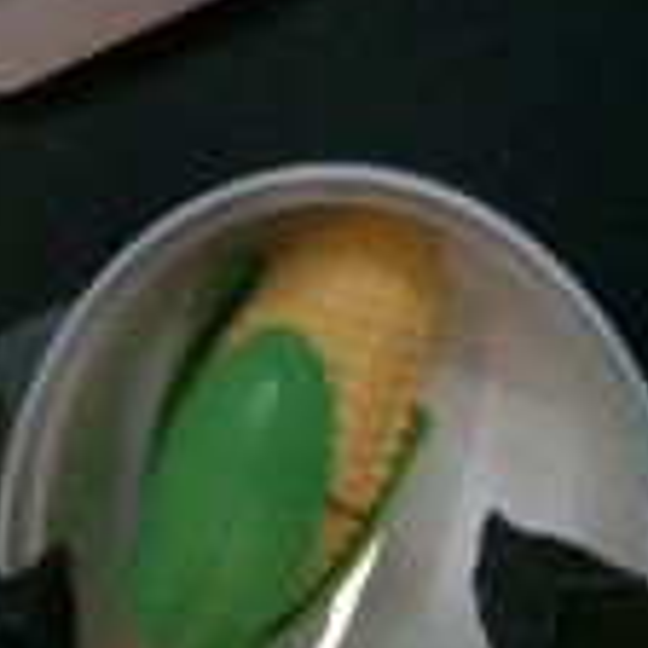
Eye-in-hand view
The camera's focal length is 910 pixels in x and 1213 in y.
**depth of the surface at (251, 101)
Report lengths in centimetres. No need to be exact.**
19 cm.

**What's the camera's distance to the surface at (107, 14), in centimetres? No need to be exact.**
18 cm.

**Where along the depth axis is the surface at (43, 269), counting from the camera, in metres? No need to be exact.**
0.19 m.

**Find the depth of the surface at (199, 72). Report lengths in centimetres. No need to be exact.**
19 cm.

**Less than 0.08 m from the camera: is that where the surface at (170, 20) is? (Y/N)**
N.

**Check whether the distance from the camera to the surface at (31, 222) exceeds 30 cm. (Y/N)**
N.

